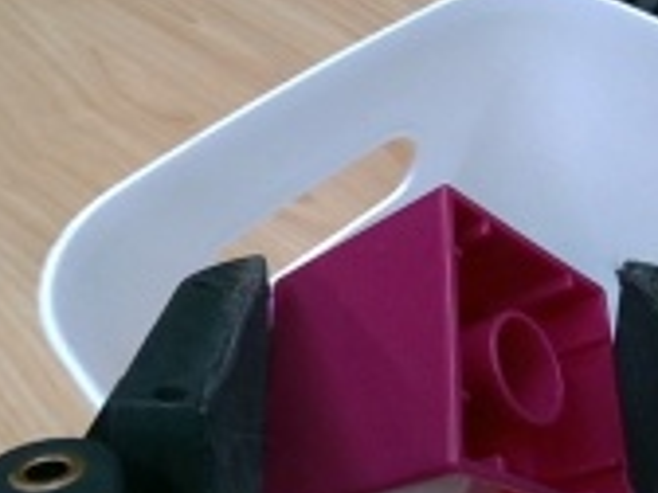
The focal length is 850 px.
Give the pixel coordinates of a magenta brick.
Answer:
(436,365)

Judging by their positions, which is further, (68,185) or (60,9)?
(60,9)

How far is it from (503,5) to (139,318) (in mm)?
140

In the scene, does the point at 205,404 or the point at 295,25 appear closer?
the point at 205,404

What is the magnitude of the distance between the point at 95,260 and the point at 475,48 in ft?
0.437

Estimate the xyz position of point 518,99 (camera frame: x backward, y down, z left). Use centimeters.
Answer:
(-27.8, -4.8, -6.2)

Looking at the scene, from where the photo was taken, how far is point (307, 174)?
9.77 inches

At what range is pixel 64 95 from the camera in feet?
1.602

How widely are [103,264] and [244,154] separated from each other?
47mm

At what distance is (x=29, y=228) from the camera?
1.370ft

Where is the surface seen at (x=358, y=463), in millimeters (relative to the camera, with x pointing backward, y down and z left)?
(-92, 24, -3)

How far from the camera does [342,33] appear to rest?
506 millimetres

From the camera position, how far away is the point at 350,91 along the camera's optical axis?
243mm

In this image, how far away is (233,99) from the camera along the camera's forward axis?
47.2 centimetres

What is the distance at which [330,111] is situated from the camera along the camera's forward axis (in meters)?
0.242

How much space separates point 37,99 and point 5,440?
22.0 centimetres

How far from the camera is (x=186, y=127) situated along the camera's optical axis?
1.509 feet
